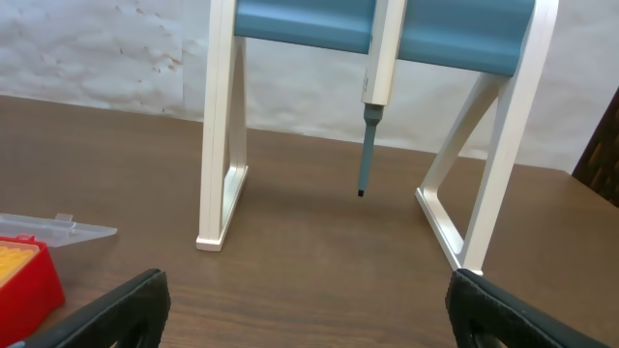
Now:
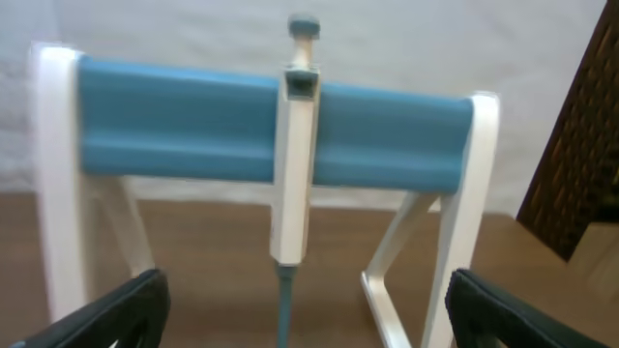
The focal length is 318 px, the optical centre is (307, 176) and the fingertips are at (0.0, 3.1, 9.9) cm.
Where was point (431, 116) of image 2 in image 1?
[498, 5]
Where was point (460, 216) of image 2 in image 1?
[513, 101]
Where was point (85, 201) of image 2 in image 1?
[233, 59]
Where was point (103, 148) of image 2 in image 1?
[248, 15]
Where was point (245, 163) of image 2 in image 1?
[349, 34]
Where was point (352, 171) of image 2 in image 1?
[430, 49]
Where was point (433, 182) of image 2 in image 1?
[495, 64]
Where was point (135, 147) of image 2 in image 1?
[271, 16]
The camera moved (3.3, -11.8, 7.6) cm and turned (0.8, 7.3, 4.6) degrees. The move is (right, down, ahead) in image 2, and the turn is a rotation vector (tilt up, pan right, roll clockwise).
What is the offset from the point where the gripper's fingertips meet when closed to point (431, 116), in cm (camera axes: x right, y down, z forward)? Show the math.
In image 1: (498, 5)
Lens distortion: small
With the camera's turn undone = (498, 5) rotated by (-0.8, -7.3, -4.6) degrees = (433, 9)
Disparity in y = 9 − 116 = -107 px
Pixels from centre = 9 − 176 = -167 px
Depth = (focal length × move down − pixels from centre × move ahead) ÷ disparity = (318 × (-11.8) − (-167) × 7.6) ÷ (-107) = (-3752.4 − (-1269.2)) ÷ (-107) = -2483.2 ÷ (-107) = 23.2 cm
Right of the camera = (x − centre x) × depth ÷ focal length = (431 − 307) × 23.2 ÷ 318 = 9.0 cm
Down from the camera = (y − centre y) × depth ÷ focal length = (116 − 176) × 23.2 ÷ 318 = -4.4 cm
Offset = (right, down, depth) − fingertips = (9.0, -4.4, 23.2) − (0.0, 3.1, 9.9) = (9.0, -7.5, 13.3) cm
Is that point where the fingertips would close? no
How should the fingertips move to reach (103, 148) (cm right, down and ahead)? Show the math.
In image 1: (248, 15)
Lens distortion: small
With the camera's turn undone = (248, 15) rotated by (-0.8, -7.3, -4.6) degrees = (192, 22)
Disparity in y = 22 − 148 = -126 px
Pixels from centre = 22 − 176 = -154 px
Depth = (focal length × move down − pixels from centre × move ahead) ÷ disparity = (318 × (-11.8) − (-154) × 7.6) ÷ (-126) = (-3752.4 − (-1170.4)) ÷ (-126) = -2582 ÷ (-126) = 20.5 cm
Right of the camera = (x − centre x) × depth ÷ focal length = (103 − 307) × 20.5 ÷ 318 = -13.2 cm
Down from the camera = (y − centre y) × depth ÷ focal length = (148 − 176) × 20.5 ÷ 318 = -1.8 cm
Offset = (right, down, depth) − fingertips = (-13.2, -1.8, 20.5) − (0.0, 3.1, 9.9) = (-13.2, -4.9, 10.6) cm
Is that point where the fingertips would close? no
